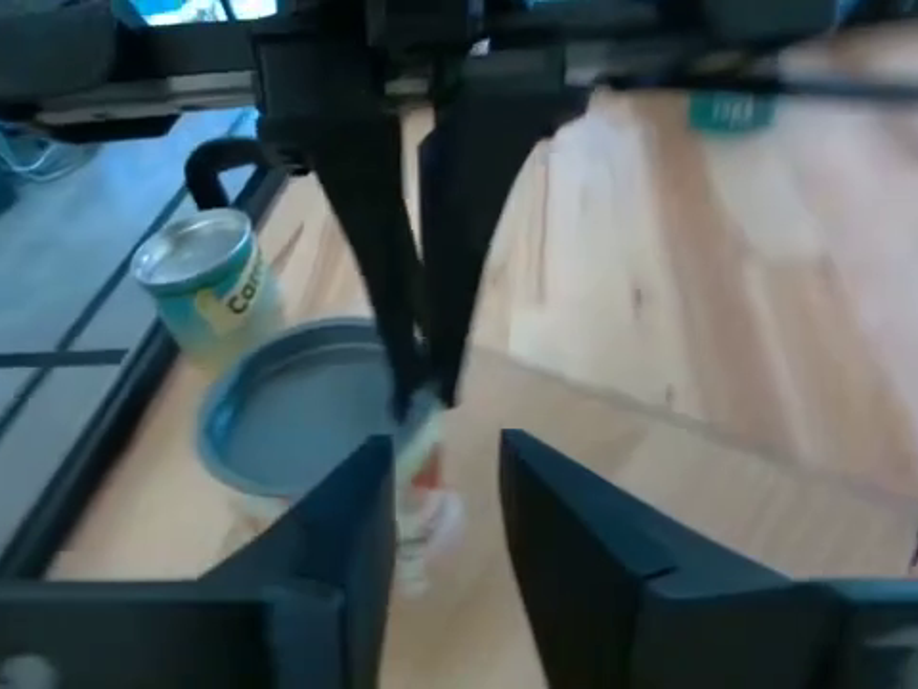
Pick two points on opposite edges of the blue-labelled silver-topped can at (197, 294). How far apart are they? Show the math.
Physical size: about 6.2 cm
Opposite edges: (161, 317), (261, 256)
Size in the image = sqrt((261 - 161)^2 + (317 - 256)^2) = 117 px
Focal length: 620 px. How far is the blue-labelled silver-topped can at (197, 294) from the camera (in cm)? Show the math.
Distance from the camera = focal length * physical size / size in the image = 620 * 6.2 / 117 = 32.9 cm
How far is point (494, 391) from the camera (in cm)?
27.9
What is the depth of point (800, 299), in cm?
33.1
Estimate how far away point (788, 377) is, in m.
0.297
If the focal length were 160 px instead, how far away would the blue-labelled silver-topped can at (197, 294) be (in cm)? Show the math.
Distance from the camera = focal length * physical size / size in the image = 160 * 6.2 / 117 = 8.5 cm
